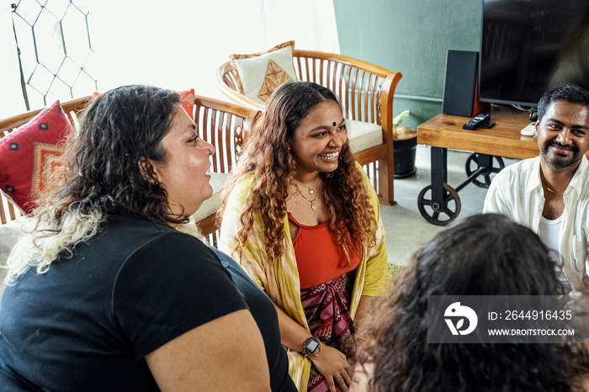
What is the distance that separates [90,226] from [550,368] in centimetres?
72

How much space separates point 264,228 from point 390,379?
0.84m

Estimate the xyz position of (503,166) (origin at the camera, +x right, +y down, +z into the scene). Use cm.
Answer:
(135, -19, 353)

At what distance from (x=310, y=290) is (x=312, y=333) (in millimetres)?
124

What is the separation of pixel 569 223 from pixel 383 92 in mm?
1643

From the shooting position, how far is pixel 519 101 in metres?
2.94

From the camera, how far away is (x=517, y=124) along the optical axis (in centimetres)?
285

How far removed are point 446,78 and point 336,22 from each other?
1.49 m

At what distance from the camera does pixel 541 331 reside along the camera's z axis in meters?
0.68

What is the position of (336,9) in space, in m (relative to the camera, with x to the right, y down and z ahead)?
(0.32, -1.43, 4.19)

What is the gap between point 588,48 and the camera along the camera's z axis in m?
2.71

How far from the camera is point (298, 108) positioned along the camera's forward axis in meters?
1.59

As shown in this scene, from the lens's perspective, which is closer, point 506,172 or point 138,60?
point 506,172

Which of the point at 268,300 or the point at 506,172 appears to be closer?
the point at 268,300

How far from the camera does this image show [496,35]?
290 centimetres

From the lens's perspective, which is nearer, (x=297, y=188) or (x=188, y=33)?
(x=297, y=188)

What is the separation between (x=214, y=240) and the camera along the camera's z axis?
105 inches

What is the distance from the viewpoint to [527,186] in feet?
5.75

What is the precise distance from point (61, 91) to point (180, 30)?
2.64ft

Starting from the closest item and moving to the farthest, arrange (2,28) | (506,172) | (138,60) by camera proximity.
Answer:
(506,172) < (2,28) < (138,60)

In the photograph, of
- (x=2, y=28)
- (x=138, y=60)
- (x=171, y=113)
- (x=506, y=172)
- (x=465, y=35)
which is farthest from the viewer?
(x=465, y=35)

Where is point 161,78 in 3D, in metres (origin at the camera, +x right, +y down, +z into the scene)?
(-0.79, -0.70, 3.24)

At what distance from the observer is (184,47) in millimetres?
3303
